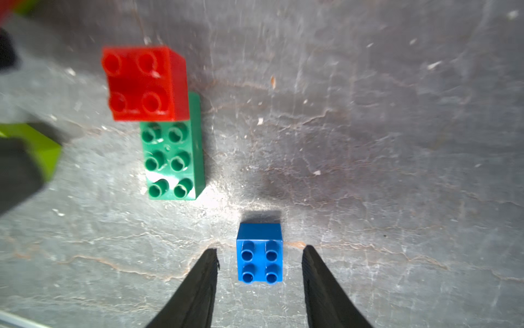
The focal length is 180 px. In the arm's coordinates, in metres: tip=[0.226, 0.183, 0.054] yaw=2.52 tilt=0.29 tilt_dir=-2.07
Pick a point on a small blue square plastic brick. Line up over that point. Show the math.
Small blue square plastic brick: pixel (259, 238)
Where the gripper would land: (261, 225)
Offset right in the image ≈ -0.002 m
Offset up in the image ≈ -0.005 m
Image right, in the arm's axes = (cos(yaw), sin(yaw)) = (cos(2.52), sin(2.52)) = (-0.813, 0.582)
Image up, in the arm's axes = (-sin(yaw), cos(yaw)) = (-0.582, -0.813)
Move = offset right × image right + offset up × image up = -0.002 × (-0.813, 0.582) + (-0.005) × (-0.582, -0.813) = (0.005, 0.003) m
New position = tip + move = (0.226, 0.183) + (0.005, 0.003) = (0.231, 0.186) m
Length of the move = √(0.005² + 0.003²) = 0.006 m
Already lined up (within 0.02 m)? 0.006 < 0.02, so yes
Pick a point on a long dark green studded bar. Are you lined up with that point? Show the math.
Long dark green studded bar: pixel (172, 140)
Where the gripper would land: (261, 225)
Offset right in the image ≈ -0.053 m
Offset up in the image ≈ 0.057 m
Image right, in the arm's axes = (cos(yaw), sin(yaw)) = (cos(2.52), sin(2.52)) = (-0.813, 0.582)
Image up, in the arm's axes = (-sin(yaw), cos(yaw)) = (-0.582, -0.813)
Move = offset right × image right + offset up × image up = -0.053 × (-0.813, 0.582) + 0.057 × (-0.582, -0.813) = (0.010, -0.077) m
New position = tip + move = (0.226, 0.183) + (0.010, -0.077) = (0.236, 0.106) m
Length of the move = √(0.010² + (-0.077)²) = 0.078 m
Lined up (within 0.02 m)? 0.078 ≥ 0.02, so no
